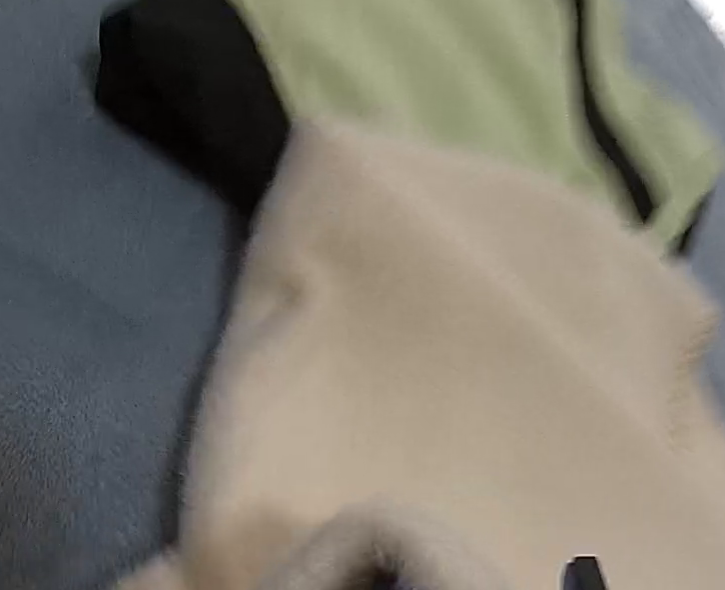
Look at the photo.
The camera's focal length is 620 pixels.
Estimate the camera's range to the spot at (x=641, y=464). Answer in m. 0.24
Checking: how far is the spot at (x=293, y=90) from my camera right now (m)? 0.20
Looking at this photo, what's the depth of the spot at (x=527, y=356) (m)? 0.22
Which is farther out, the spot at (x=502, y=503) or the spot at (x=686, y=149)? spot at (x=686, y=149)
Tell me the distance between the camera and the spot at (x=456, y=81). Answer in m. 0.25
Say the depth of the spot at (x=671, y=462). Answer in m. 0.25
